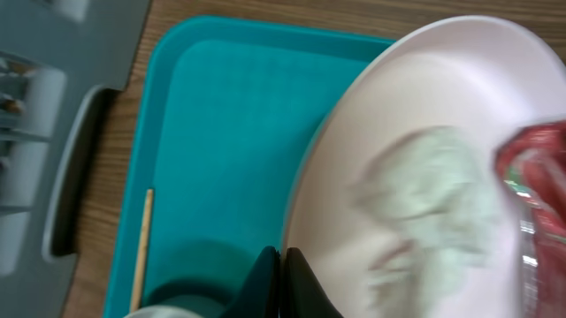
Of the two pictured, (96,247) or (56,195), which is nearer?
(56,195)

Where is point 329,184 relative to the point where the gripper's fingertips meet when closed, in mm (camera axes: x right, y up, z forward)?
(22, 23, 31)

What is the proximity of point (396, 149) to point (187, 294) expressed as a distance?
0.213m

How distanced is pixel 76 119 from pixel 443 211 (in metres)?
0.257

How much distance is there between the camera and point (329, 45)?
0.714 feet

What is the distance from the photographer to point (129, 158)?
254mm

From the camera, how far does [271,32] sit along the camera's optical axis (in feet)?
0.723

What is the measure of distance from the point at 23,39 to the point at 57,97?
41mm

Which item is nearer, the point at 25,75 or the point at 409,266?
the point at 409,266

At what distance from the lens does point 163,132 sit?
24.7 cm

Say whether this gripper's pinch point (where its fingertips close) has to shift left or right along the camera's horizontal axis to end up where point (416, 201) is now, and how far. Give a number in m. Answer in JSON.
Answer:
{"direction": "right", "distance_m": 0.065}

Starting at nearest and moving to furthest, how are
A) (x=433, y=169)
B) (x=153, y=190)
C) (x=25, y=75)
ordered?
(x=433, y=169)
(x=25, y=75)
(x=153, y=190)

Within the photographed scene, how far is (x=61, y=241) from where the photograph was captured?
24.8 centimetres

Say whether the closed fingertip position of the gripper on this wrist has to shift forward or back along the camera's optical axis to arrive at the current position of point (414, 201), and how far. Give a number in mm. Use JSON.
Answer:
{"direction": "forward", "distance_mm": 42}

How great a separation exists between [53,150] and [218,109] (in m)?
0.125

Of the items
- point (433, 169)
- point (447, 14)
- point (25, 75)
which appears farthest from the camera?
point (447, 14)

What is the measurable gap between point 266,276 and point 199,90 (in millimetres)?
202

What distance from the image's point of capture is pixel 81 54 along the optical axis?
0.685ft

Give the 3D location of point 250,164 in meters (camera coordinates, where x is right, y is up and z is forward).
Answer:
(-0.025, -0.006, 0.237)

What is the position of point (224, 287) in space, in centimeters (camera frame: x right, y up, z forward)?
(-4.7, -10.9, 24.0)

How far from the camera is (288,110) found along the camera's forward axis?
23.1 centimetres

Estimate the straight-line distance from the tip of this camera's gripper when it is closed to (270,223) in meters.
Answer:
0.141

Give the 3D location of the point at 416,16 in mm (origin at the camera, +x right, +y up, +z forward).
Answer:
(104, 109, 219)

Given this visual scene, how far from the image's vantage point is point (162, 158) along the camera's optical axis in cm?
24.8

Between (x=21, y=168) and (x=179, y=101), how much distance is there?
0.119 metres

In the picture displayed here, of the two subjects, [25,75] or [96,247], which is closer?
[25,75]

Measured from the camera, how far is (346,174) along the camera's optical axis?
5.04 inches
